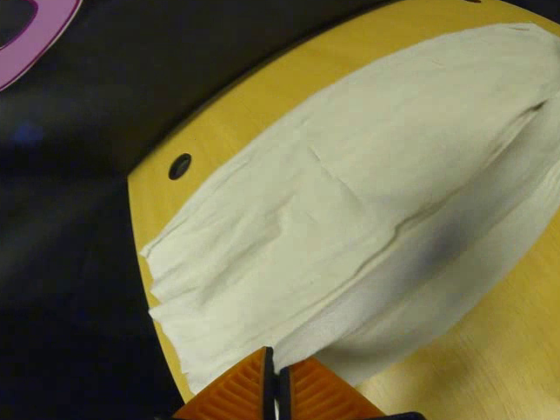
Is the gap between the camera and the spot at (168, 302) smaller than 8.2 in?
No

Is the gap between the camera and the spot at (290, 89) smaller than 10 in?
No

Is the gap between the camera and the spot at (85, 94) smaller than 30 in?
Yes

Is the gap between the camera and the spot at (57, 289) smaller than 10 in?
No

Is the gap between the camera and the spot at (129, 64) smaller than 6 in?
No

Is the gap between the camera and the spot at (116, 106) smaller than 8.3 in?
No

